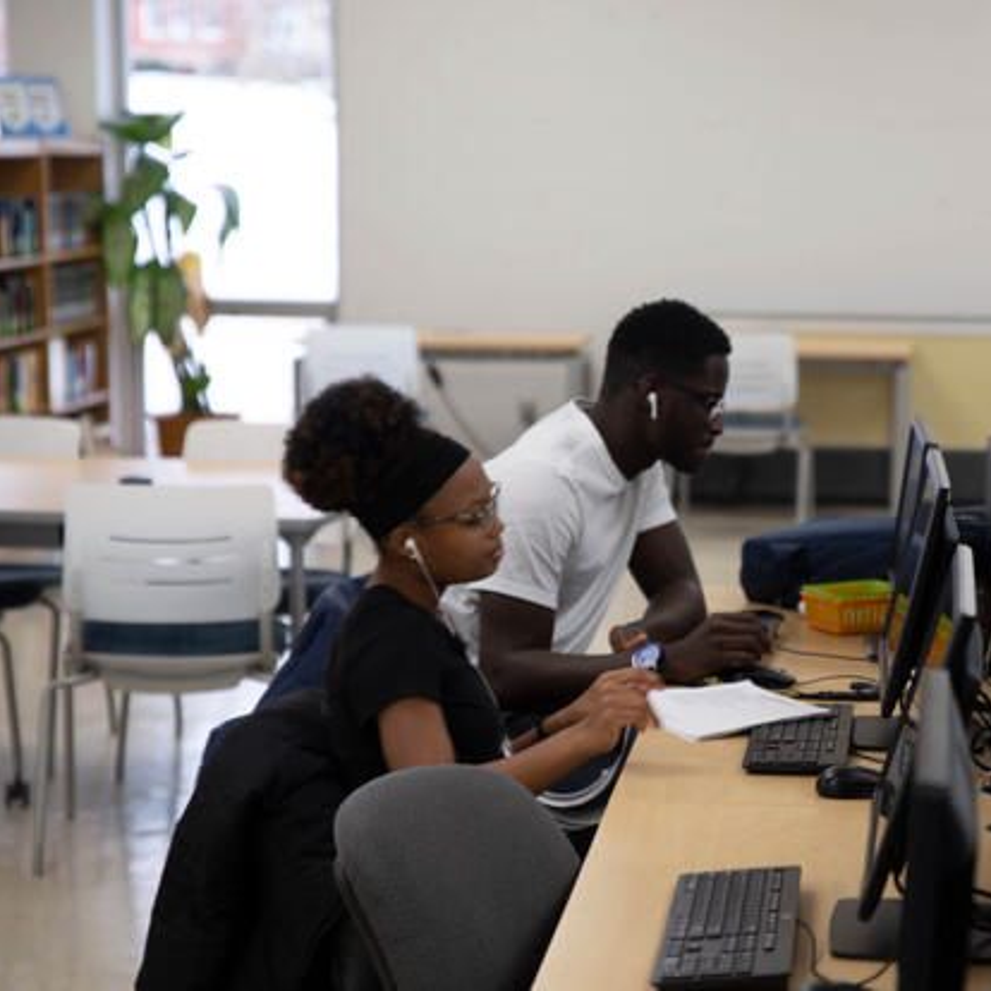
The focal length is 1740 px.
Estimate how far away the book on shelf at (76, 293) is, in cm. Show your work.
Endpoints: (77, 262), (77, 323)
Real size ≈ 28.8 cm
Size in pixels = 323 − 262 = 61 px
Depth = focal length × real size / size in pixels = 1740 × 28.8 / 61 = 821.5 cm
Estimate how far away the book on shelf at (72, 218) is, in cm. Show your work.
Endpoints: (70, 191), (70, 251)
Real size ≈ 28.2 cm
Size in pixels = 251 − 191 = 60 px
Depth = focal length × real size / size in pixels = 1740 × 28.2 / 60 = 817.8 cm
